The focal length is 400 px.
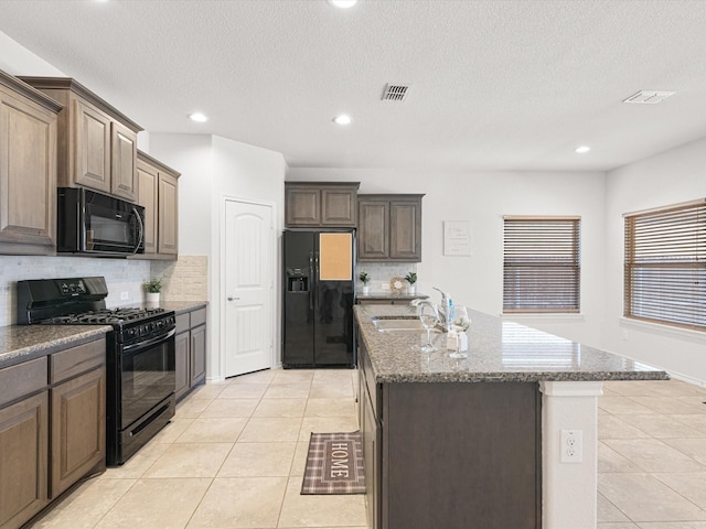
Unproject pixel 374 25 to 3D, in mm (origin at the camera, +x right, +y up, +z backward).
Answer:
(123, 1371, -2277)

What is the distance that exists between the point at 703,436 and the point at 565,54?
9.72 ft

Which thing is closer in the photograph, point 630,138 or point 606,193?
point 630,138

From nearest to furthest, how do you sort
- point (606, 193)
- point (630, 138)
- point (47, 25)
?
point (47, 25) → point (630, 138) → point (606, 193)

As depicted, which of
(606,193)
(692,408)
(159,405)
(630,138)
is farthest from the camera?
(606,193)

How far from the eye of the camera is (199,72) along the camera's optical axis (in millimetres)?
2859

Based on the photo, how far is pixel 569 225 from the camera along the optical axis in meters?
5.79

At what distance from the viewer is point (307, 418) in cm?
327

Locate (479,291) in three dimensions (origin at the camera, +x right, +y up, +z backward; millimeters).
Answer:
(1833, -392, -5758)

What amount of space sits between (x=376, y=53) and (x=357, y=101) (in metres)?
0.78

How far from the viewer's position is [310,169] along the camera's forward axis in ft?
18.4

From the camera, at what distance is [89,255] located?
2617 mm

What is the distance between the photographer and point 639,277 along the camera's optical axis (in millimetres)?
5145

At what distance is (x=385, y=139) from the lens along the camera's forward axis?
434cm

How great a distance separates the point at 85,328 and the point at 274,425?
1.53 metres

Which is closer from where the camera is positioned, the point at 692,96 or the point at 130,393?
the point at 130,393

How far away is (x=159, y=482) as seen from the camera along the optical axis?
233cm

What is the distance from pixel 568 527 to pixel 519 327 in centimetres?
118

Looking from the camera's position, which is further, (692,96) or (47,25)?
(692,96)

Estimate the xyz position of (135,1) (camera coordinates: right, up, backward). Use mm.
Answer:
(-1158, 1398, -2109)

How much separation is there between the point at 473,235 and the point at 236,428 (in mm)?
4131

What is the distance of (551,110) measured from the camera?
11.5ft

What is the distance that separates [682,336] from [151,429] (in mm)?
5332
